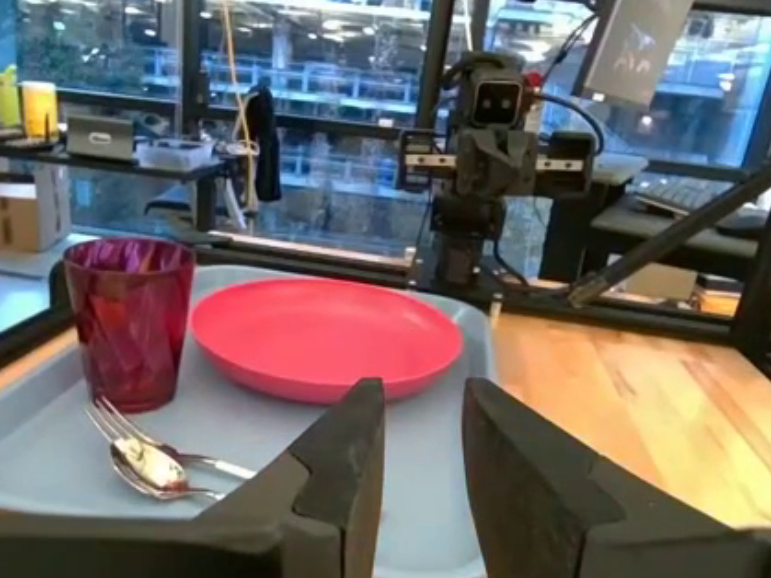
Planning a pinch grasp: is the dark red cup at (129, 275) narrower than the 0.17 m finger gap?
Yes
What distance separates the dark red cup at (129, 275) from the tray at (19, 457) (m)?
Roughly 0.135 m
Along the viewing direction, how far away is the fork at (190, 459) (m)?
Roughly 0.394 m
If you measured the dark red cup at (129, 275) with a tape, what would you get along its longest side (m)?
Roughly 0.134 m
